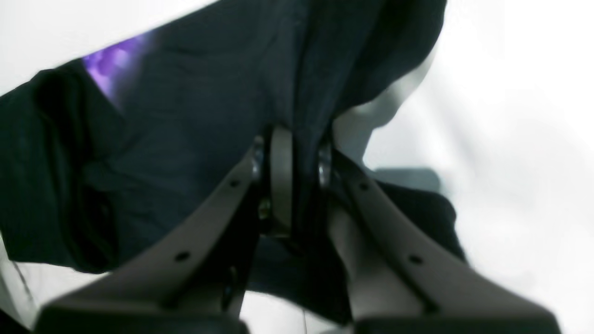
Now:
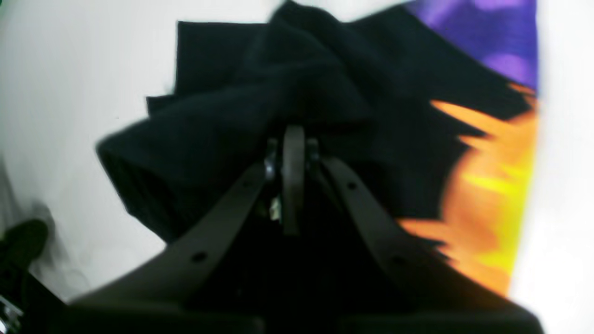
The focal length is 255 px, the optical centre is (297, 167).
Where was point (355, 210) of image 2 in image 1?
on the gripper
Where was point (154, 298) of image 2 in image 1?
on the gripper
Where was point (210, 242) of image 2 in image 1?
on the gripper
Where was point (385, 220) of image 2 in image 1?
on the gripper
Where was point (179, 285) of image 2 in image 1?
on the gripper
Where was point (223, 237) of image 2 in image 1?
on the gripper
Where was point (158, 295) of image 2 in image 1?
on the gripper
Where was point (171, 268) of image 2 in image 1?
on the gripper
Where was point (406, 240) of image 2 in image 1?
on the gripper
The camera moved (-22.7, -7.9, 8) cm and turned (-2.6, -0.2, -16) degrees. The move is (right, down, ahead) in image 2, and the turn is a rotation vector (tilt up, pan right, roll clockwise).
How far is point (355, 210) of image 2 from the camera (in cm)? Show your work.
Match in image 1: it moves with the camera, so can't triangulate
Depth ≈ 7.4 cm
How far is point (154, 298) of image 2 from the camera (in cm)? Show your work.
Match in image 1: it moves with the camera, so can't triangulate
Depth ≈ 4.7 cm
